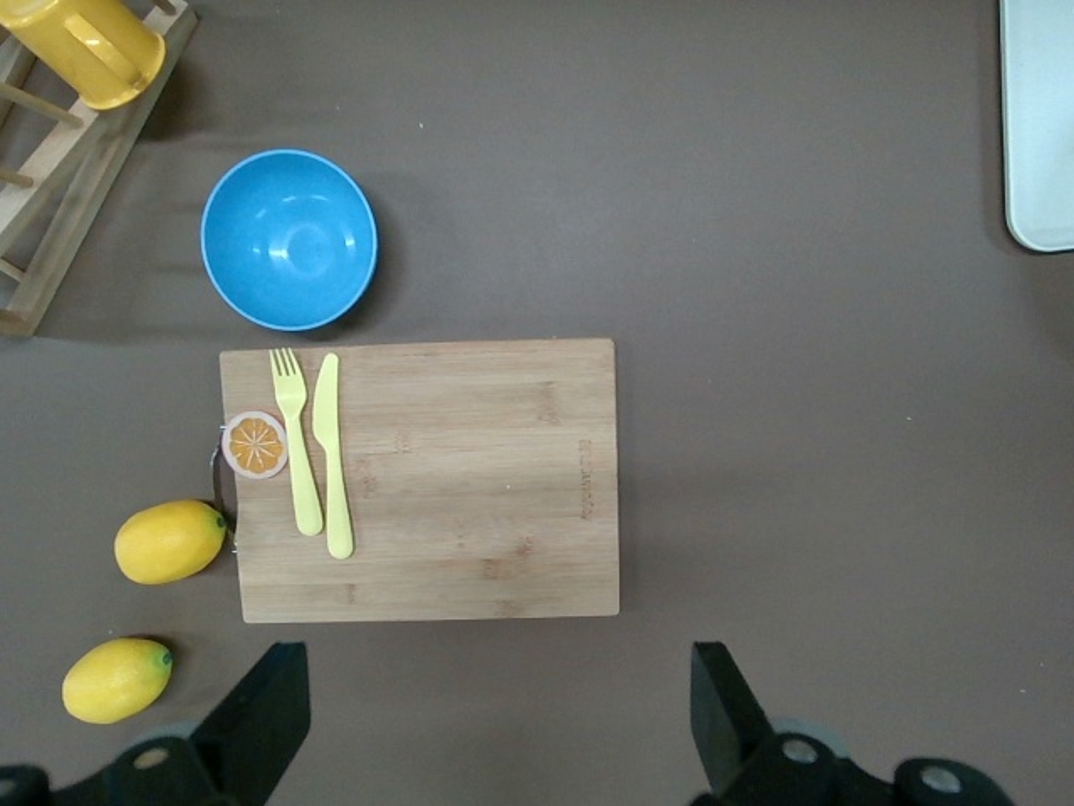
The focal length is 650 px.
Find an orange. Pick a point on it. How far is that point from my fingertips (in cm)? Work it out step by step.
Where the fingertips would meet: at (501, 656), depth ≈ 16.4 cm
Orange: at (255, 437), depth ≈ 54.4 cm
Ahead = object depth - fingertip depth = 54.4 - 16.4 = 38.0 cm
Right of the fingertips ≈ -23.0 cm
Down from the fingertips ≈ -4.0 cm
Distance = √(ahead² + right² + down²) = √(38.0² + (-23.0)² + (-4.0)²) = 44.6 cm
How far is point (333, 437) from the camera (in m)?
0.543
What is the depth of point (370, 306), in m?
0.549
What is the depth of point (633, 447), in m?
0.558
